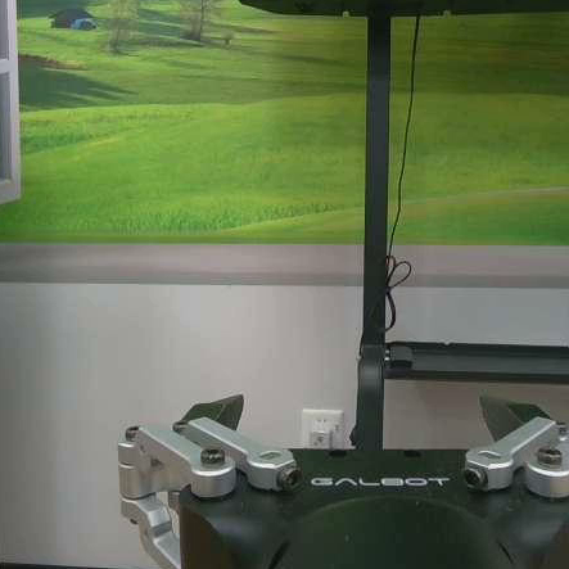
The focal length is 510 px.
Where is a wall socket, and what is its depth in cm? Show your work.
Position in the image: (323, 424)
Endpoints: (302, 428), (344, 428)
Apparent size = 344 - 302 = 42 px
Physical size: about 8.8 cm
Depth = focal length * physical size / apparent size = 510 * 8.8 / 42 = 106.9 cm
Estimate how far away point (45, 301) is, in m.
1.073
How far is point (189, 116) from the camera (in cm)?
102.8
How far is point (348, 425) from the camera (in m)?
1.038
